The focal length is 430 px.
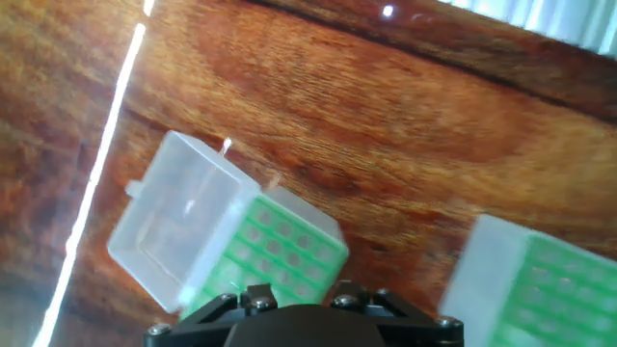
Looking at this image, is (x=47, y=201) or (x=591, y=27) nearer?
(x=591, y=27)

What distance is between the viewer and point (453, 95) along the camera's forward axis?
1.512 ft

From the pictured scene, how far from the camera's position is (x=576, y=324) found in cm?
33.0

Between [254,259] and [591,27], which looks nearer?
[254,259]

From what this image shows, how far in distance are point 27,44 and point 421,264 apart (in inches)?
19.61

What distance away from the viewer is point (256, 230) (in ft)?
1.118

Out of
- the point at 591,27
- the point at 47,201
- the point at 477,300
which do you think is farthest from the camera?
the point at 47,201

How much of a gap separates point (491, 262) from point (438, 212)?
0.095 metres

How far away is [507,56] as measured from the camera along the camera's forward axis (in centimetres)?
45.6

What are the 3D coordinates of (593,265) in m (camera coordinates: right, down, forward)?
(0.212, 0.072, 0.329)

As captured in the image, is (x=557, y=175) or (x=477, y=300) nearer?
(x=477, y=300)

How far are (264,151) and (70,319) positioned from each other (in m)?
0.292

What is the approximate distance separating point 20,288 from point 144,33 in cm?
32.2

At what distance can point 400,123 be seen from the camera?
0.465 metres

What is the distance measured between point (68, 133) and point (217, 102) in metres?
0.171

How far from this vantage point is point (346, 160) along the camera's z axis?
471mm

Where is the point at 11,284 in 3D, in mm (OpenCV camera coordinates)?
(-343, 132, 499)

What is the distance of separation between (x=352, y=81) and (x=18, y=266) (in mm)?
430

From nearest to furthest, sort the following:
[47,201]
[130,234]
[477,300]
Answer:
[477,300] → [130,234] → [47,201]

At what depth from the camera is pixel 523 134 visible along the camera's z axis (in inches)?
18.02

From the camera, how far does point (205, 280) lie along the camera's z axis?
0.342 meters

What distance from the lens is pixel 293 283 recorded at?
1.119 ft

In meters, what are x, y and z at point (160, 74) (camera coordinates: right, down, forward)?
(-0.165, -0.104, 0.479)
